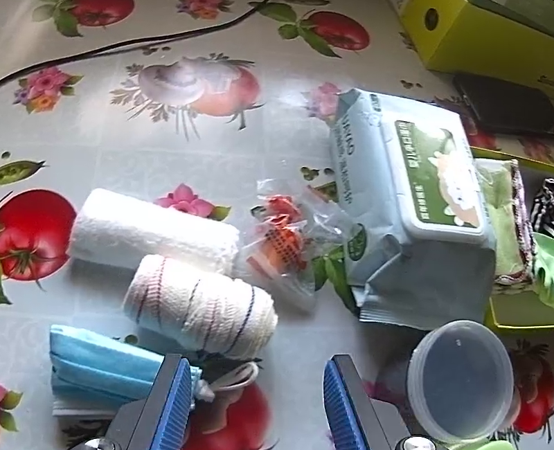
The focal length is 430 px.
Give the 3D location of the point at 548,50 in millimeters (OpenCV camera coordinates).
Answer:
(316, -208, 391)

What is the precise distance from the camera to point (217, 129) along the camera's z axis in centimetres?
31.8

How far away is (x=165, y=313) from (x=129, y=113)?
175mm

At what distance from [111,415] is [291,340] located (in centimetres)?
11.8

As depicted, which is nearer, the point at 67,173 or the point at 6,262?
the point at 6,262

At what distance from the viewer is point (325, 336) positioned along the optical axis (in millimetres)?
264

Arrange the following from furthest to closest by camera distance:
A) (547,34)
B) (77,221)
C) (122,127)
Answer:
(547,34), (122,127), (77,221)

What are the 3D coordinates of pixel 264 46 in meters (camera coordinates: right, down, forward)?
(-0.010, -0.169, 0.376)

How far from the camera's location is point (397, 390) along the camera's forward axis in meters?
0.256

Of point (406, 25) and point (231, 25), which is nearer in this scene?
point (231, 25)

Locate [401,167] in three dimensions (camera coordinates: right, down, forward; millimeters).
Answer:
(78, -36, 256)

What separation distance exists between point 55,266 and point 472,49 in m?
0.437

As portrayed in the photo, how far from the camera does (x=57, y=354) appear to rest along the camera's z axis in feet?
0.644

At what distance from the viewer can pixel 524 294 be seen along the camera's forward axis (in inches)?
11.95

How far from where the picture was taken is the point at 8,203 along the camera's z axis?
256 mm

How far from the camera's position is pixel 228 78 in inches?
13.64

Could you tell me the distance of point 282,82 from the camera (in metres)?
0.357

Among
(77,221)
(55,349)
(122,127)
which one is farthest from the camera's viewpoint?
(122,127)

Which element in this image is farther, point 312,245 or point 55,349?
point 312,245

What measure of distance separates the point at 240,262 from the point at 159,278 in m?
0.062

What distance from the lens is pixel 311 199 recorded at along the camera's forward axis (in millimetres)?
282

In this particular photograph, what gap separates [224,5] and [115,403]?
0.380 metres

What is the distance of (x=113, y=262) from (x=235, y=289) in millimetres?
80
